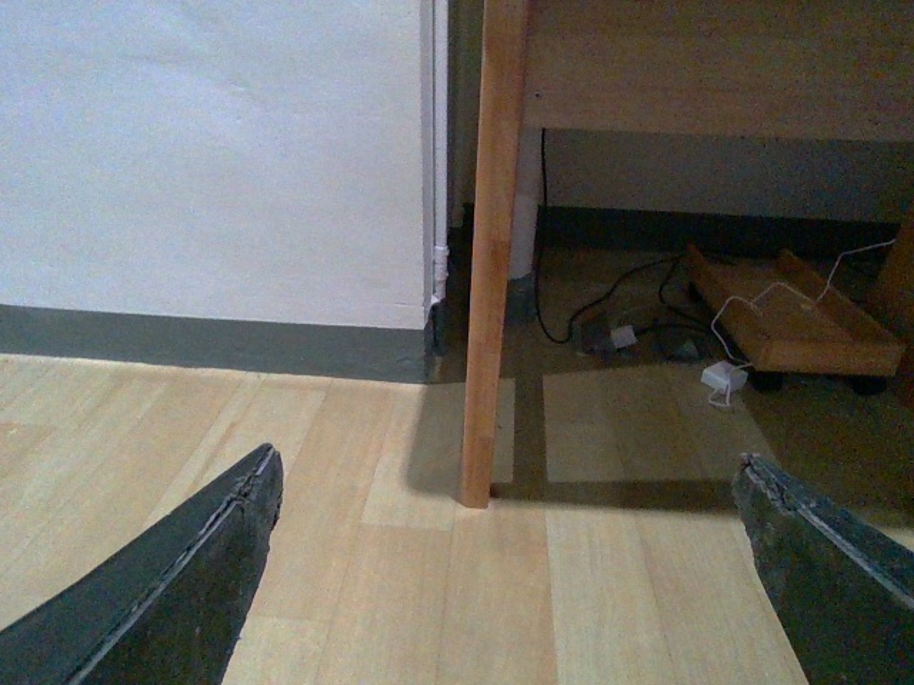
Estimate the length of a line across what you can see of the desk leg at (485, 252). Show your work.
Real size ≈ 3.7 cm
Edge pixels: (472, 252), (509, 254)
Apparent size = √((509 - 472)² + (254 - 252)²) = 37 px
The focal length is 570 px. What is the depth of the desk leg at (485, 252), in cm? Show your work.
Depth = focal length · real size / apparent size = 570 · 3.7 / 37 = 57.0 cm
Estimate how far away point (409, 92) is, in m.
0.766
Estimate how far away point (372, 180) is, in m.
0.819
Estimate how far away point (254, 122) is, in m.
0.782
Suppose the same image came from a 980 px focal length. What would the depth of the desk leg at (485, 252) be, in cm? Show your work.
Depth = focal length · real size / apparent size = 980 · 3.7 / 37 = 98.0 cm
